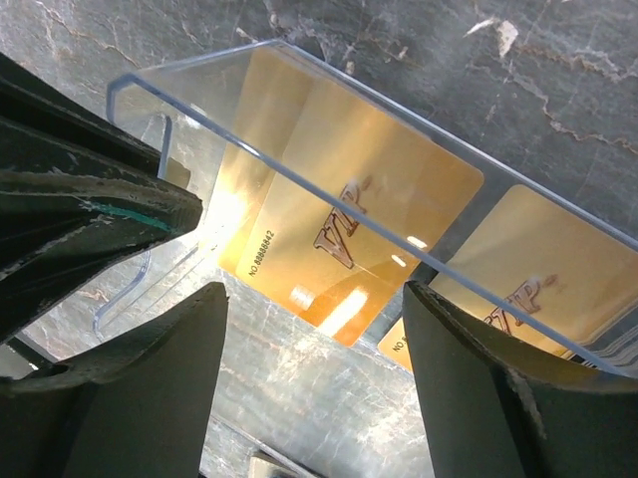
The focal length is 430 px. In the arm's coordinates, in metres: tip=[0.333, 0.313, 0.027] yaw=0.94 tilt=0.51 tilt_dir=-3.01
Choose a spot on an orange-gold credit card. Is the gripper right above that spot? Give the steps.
Orange-gold credit card: at (307, 256)
Going straight down, the gripper lands at: (323, 277)
Error right in the picture ≈ -0.005 m
Error up in the picture ≈ 0.007 m
Picture right, in the arm's axes = (cos(yaw), sin(yaw)) = (cos(0.94), sin(0.94)) = (0.590, 0.808)
Picture up, in the arm's axes = (-sin(yaw), cos(yaw)) = (-0.808, 0.590)
Move = error right × picture right + error up × picture up = -0.005 × (0.590, 0.808) + 0.007 × (-0.808, 0.590) = (-0.009, 0.000) m
Target = tip + move = (0.333, 0.313) + (-0.009, 0.000) = (0.324, 0.313) m
Distance to move = √((-0.009)² + 0.000²) = 0.009 m
Lined up (within 0.02 m)? 0.009 < 0.02, so yes
